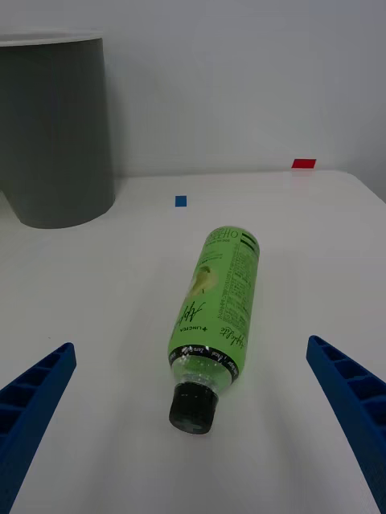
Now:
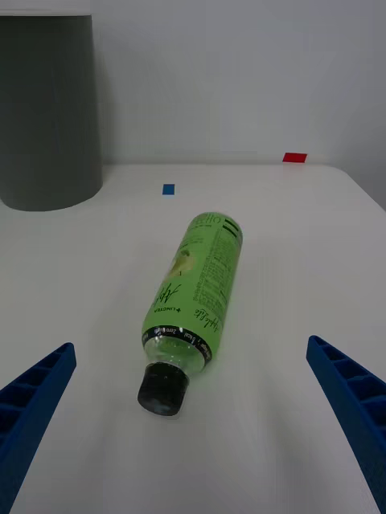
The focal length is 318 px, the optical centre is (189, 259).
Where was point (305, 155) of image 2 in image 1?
[314, 160]
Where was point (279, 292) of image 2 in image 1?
[298, 303]
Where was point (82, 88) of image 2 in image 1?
[95, 108]
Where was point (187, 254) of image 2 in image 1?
[208, 271]
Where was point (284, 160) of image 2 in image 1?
[293, 166]
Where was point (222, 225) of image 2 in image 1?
[240, 239]
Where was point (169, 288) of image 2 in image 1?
[193, 307]
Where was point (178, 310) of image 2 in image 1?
[205, 329]
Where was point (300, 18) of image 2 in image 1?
[305, 28]
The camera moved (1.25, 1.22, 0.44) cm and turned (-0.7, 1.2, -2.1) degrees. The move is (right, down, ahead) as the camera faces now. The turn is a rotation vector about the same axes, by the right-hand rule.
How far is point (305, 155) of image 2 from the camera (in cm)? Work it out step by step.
In image 1: (314, 160)
Lens distortion: small
With the camera's turn undone = (314, 160) rotated by (0.7, -1.2, 2.1) degrees = (310, 161)
Disparity in y = 161 - 155 = 6 px, too small to triangulate
Depth by eye ~ 60.4 cm
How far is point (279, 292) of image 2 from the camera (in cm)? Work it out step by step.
In image 1: (298, 303)
Lens distortion: small
With the camera's turn undone = (298, 303) rotated by (0.7, -1.2, 2.1) degrees = (289, 303)
Disparity in y = 303 - 292 = 11 px
Pixels from centre = 303 - 259 = 44 px
Depth = (focal length * move down - pixels from centre * move ahead) / disparity = (318 * 1.22 - 44 * 0.44) / 11 = (387.96 - 19.36) / 11 = 368.6 / 11 = 33.5 cm
